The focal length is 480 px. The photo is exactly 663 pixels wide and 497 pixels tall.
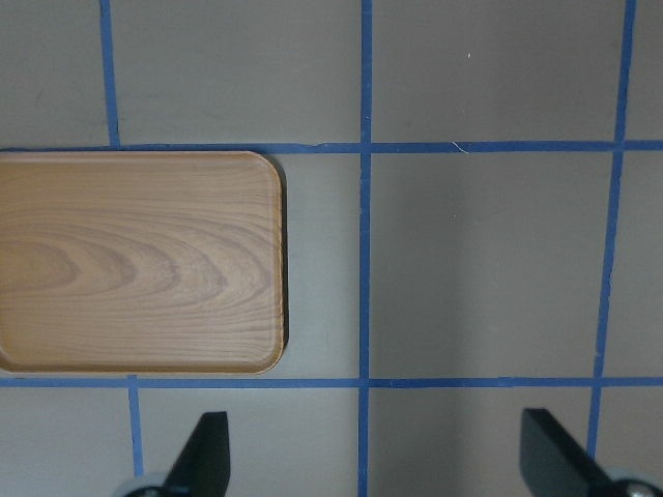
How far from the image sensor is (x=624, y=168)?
0.461 metres

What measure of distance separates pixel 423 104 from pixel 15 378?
0.502 meters

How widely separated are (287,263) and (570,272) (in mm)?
281

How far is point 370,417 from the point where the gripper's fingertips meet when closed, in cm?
36.7

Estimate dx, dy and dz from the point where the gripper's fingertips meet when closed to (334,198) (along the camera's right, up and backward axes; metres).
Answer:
(-0.013, 0.108, -0.308)

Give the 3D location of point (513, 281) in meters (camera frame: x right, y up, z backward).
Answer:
(0.179, -0.031, -0.480)

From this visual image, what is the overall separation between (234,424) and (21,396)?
0.745 ft

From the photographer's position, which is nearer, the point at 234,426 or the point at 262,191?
the point at 262,191

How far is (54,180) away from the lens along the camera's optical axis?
468 mm

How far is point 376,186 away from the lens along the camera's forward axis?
46.6cm

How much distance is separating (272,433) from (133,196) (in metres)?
0.283

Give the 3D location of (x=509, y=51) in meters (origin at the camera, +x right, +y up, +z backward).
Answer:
(0.162, 0.185, -0.445)

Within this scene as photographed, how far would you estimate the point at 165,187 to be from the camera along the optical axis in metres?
0.468

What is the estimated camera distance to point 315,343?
493mm

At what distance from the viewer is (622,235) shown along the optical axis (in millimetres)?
471

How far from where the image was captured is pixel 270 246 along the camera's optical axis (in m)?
0.475

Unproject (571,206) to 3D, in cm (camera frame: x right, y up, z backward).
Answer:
(23.0, 4.3, -46.7)

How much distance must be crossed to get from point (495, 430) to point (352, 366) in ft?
0.548

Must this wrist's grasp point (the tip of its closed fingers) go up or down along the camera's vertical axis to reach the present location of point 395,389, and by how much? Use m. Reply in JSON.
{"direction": "down", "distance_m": 0.088}

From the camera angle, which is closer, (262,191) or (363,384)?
(262,191)

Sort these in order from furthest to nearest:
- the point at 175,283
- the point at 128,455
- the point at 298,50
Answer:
the point at 128,455
the point at 175,283
the point at 298,50

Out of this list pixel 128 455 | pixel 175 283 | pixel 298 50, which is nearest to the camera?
pixel 298 50

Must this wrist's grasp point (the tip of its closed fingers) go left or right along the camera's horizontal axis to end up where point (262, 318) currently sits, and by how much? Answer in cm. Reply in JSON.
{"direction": "left", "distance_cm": 8.5}

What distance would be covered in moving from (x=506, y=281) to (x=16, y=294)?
49.4 centimetres

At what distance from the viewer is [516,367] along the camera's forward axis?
495 mm

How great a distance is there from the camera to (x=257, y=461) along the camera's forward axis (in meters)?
0.515
